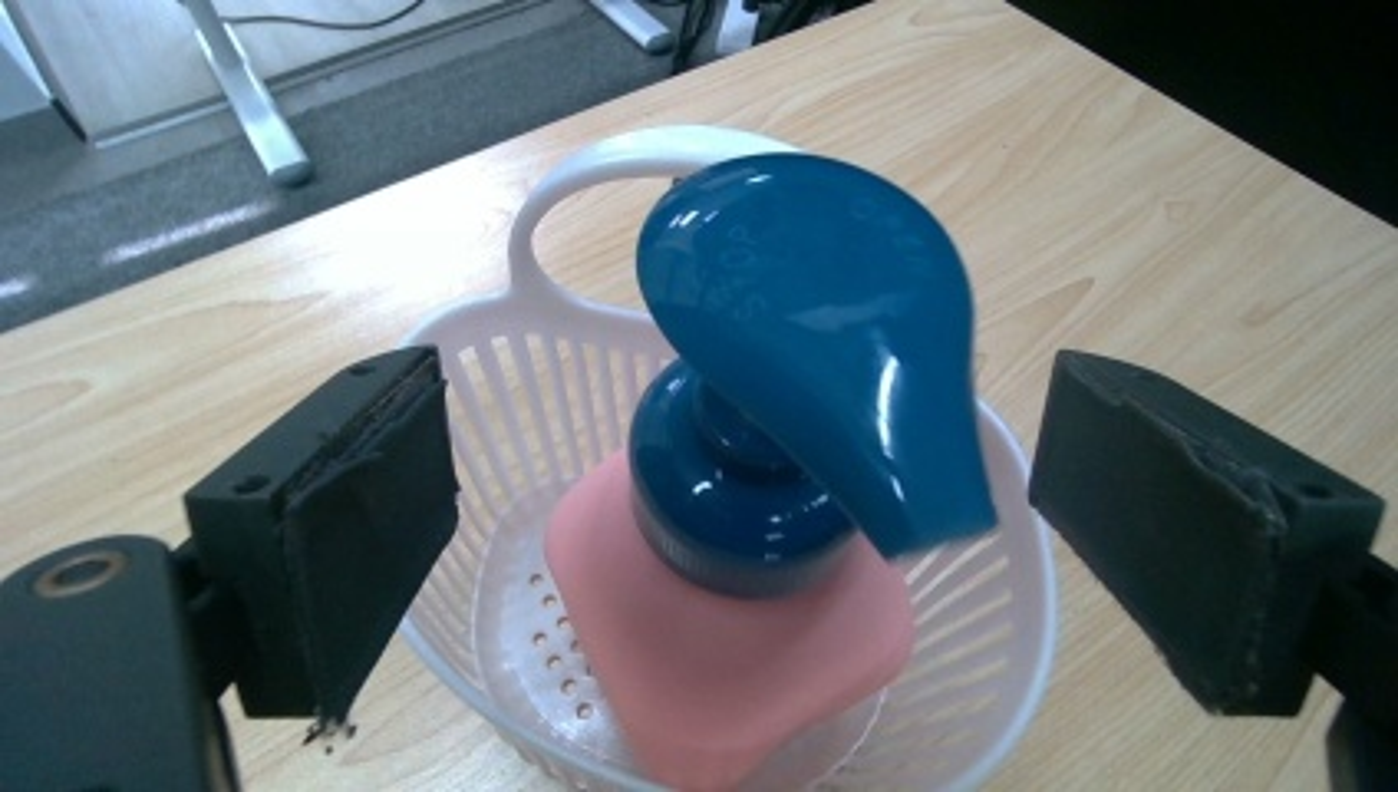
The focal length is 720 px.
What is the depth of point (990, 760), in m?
0.114
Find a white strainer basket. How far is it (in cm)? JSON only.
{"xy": [552, 354], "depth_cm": 17.8}
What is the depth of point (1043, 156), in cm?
35.0
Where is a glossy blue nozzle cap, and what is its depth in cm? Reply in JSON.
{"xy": [799, 265], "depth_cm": 6.6}
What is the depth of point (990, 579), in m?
0.149
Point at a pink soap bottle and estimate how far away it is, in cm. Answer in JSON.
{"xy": [720, 651], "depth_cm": 11.6}
